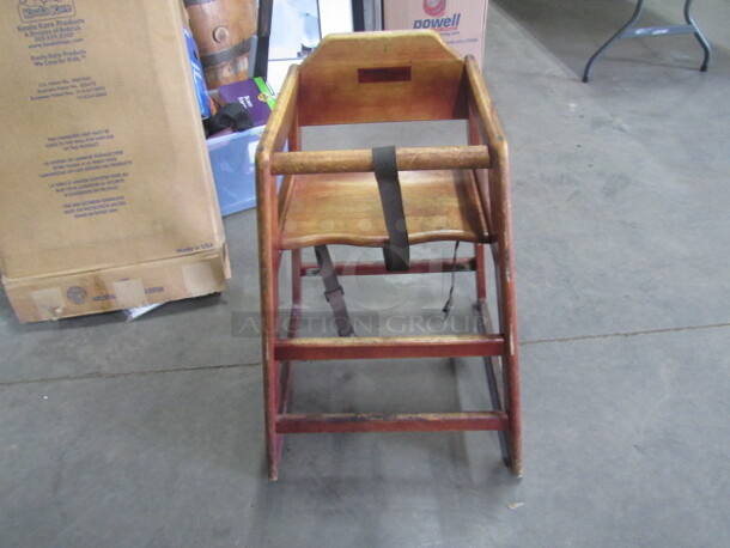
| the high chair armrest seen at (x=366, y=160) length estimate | 0.37 m |
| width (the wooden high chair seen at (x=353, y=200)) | 0.48 m |
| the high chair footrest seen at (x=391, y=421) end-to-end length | 0.44 m |
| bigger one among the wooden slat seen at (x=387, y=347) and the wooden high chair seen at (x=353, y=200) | the wooden high chair |
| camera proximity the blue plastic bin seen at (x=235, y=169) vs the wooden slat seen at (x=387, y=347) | the wooden slat |
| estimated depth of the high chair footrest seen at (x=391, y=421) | 1.66 m |
